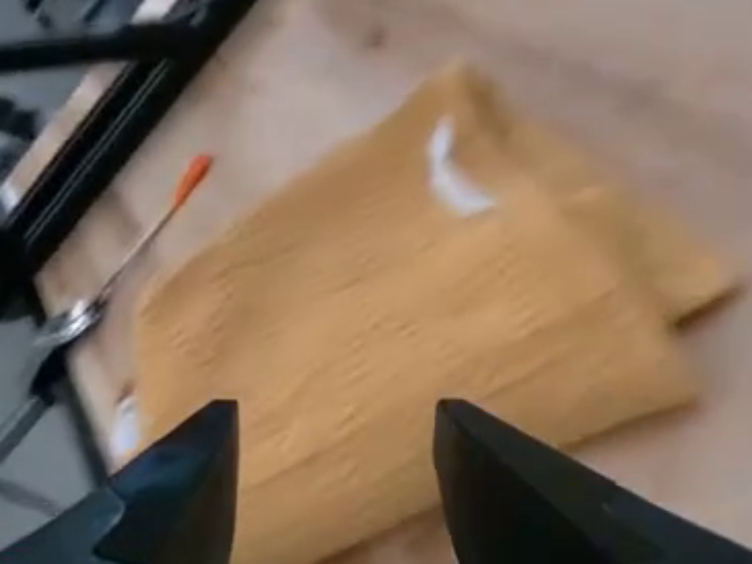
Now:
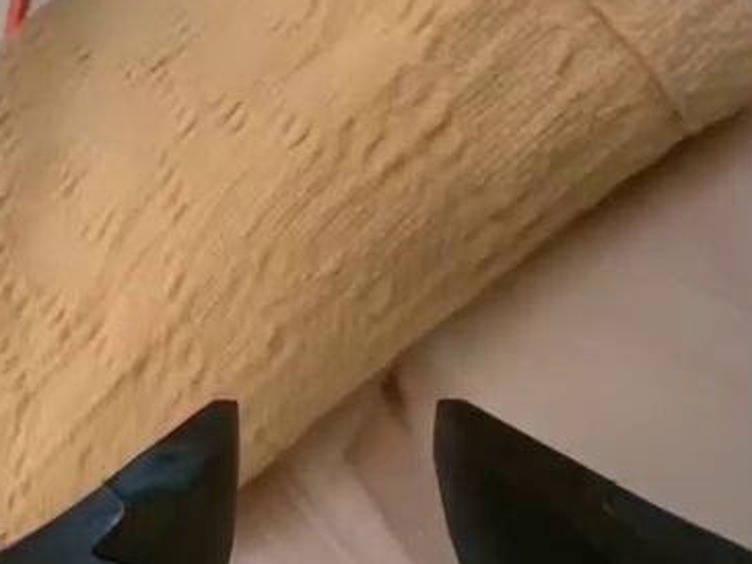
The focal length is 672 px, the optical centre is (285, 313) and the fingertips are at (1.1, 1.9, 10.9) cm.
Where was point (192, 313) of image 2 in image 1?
[355, 438]
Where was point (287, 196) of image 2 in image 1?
[436, 387]
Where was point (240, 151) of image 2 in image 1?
[408, 351]
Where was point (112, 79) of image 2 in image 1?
[312, 276]
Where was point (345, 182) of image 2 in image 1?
[470, 386]
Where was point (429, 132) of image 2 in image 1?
[526, 376]
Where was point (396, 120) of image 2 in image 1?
[510, 365]
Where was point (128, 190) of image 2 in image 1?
[321, 351]
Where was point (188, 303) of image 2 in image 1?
[354, 431]
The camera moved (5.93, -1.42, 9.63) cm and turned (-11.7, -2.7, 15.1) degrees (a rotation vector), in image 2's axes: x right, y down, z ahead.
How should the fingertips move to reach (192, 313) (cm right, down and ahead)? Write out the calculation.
Match in image 1: (355, 438)
Lens distortion: small
Without the rotation = (355, 438) rotated by (11.7, 2.7, -15.1) degrees = (398, 275)
Shift in x = 398 - 192 = 206 px
Pixels from centre = 398 - 285 = 113 px
Depth = (focal length × move right - pixels from centre × move ahead) / shift = (672 × 5.93 - 113 × 9.63) / 206 = (3984.96 - 1088.19) / 206 = 2896.77 / 206 = 14.1 cm
Right of the camera = (x - centre x) × depth / focal length = (192 - 285) × 14.1 / 672 = -2.0 cm
Down from the camera = (y - centre y) × depth / focal length = (313 - 313) × 14.1 / 672 = 0.0 cm
Offset = (right, down, depth) - fingertips = (-2.0, 0.0, 14.1) - (1.1, 1.9, 10.9) = (-3.1, -1.9, 3.2) cm
Would closing now pinch that exact spot? no
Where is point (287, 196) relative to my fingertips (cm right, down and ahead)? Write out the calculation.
Match in image 1: (436, 387)
Lens distortion: small
Without the rotation = (436, 387) rotated by (11.7, 2.7, -15.1) degrees = (466, 204)
Shift in x = 466 - 287 = 179 px
Pixels from centre = 466 - 285 = 181 px
Depth = (focal length × move right - pixels from centre × move ahead) / shift = (672 × 5.93 - 181 × 9.63) / 179 = (3984.96 - 1743.03) / 179 = 2241.93 / 179 = 12.5 cm
Right of the camera = (x - centre x) × depth / focal length = (287 - 285) × 12.5 / 672 = 0.0 cm
Down from the camera = (y - centre y) × depth / focal length = (196 - 313) × 12.5 / 672 = -2.2 cm
Offset = (right, down, depth) - fingertips = (0.0, -2.2, 12.5) - (1.1, 1.9, 10.9) = (-1.1, -4.1, 1.6) cm
Would closing now pinch that exact spot? no
